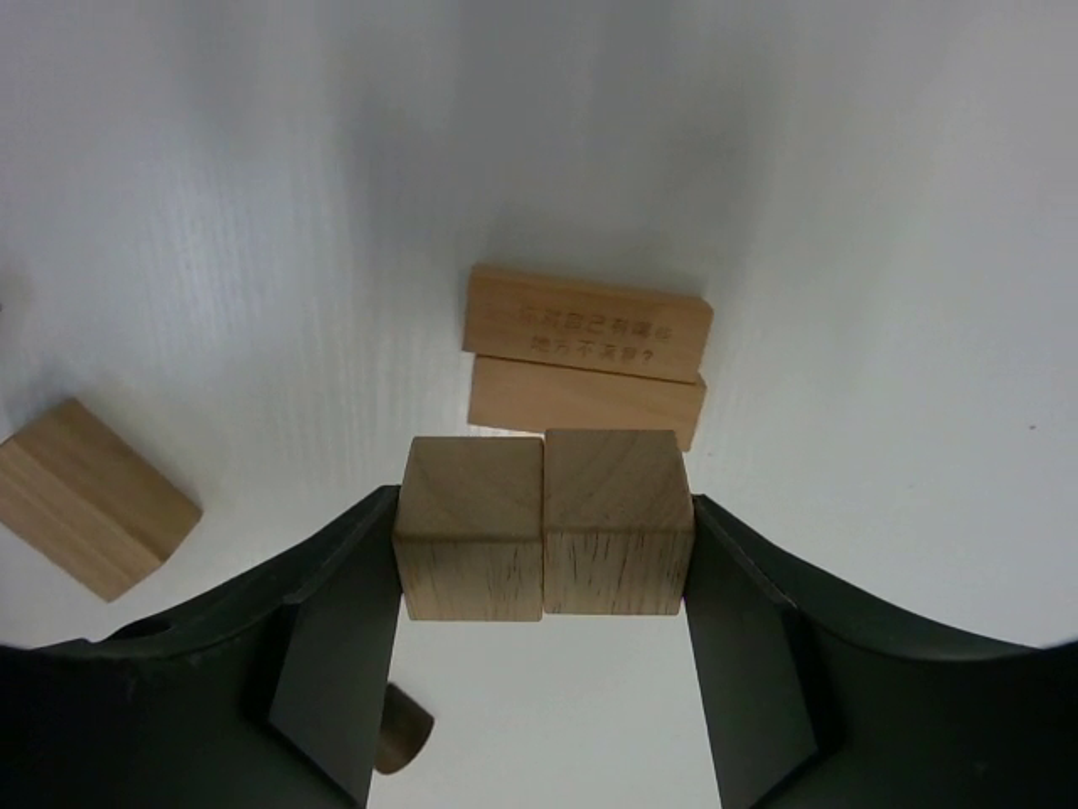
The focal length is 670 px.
If you widened the canvas to add room next to the tan cube at 615,487 on the side away from the tan block at 80,496, which edge would you extend, right or left?
Right.
If the tan block at 80,496 were moved halfway toward the tan cube at 615,487, would it then be right of the tan cube at 615,487 in the camera's view?
No.
